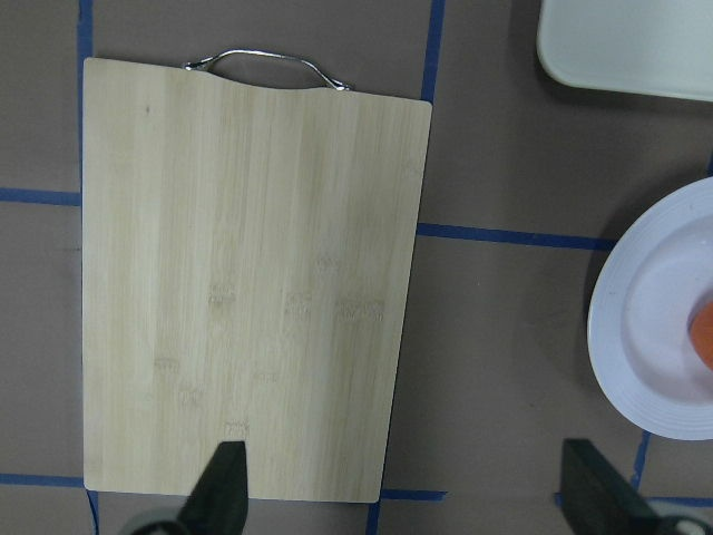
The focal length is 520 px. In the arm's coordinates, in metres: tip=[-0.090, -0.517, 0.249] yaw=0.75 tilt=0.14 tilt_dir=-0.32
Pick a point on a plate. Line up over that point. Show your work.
Plate: at (654, 283)
Spot straight below the gripper: (354, 274)
Error right in the picture ≈ 0.241 m
Error up in the picture ≈ -0.014 m
Picture right, in the arm's axes = (cos(yaw), sin(yaw)) = (cos(0.75), sin(0.75)) = (0.732, 0.682)
Picture up, in the arm's axes = (-sin(yaw), cos(yaw)) = (-0.682, 0.732)
Move = error right × picture right + error up × picture up = 0.241 × (0.732, 0.682) + (-0.014) × (-0.682, 0.732) = (0.186, 0.154) m
Target = tip + move = (-0.090, -0.517) + (0.186, 0.154) = (0.096, -0.363) m
Distance to move = √(0.186² + 0.154²) = 0.241 m
Lined up to begin with (within 0.02 m)? 0.241 ≥ 0.02, so no
